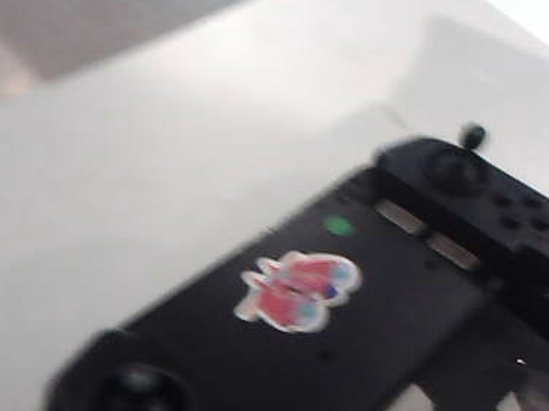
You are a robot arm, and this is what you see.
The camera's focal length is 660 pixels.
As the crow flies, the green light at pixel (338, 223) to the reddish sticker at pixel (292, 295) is 4.4 centimeters.
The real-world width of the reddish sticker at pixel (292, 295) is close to 3.6 centimeters.
